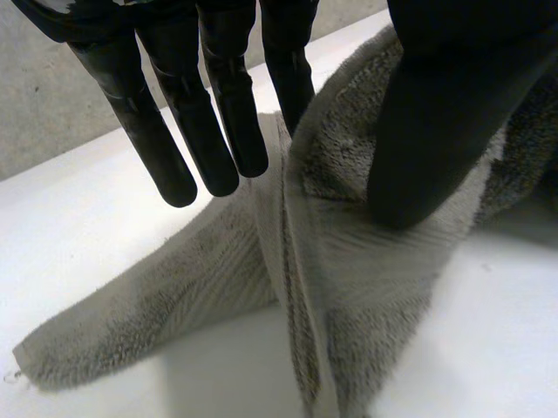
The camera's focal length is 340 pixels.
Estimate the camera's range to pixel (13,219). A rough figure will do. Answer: roughly 14 in
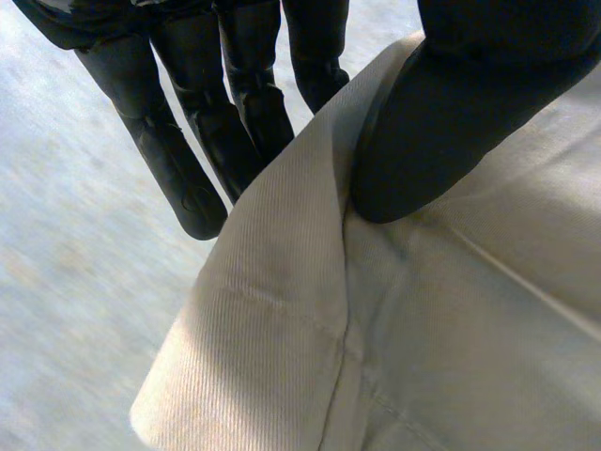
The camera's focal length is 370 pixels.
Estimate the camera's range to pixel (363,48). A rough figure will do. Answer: roughly 29 in
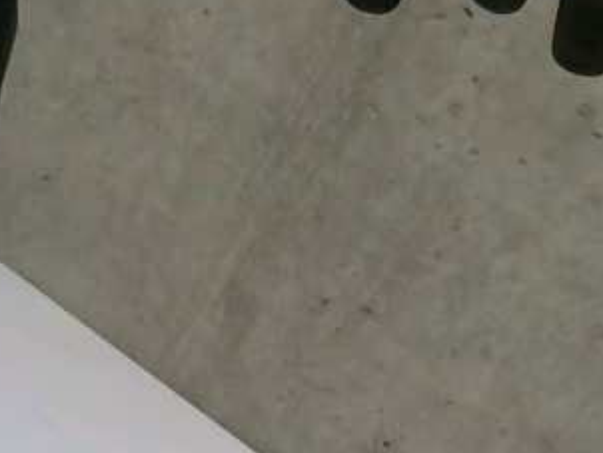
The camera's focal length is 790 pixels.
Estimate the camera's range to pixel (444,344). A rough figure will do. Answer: roughly 26 in
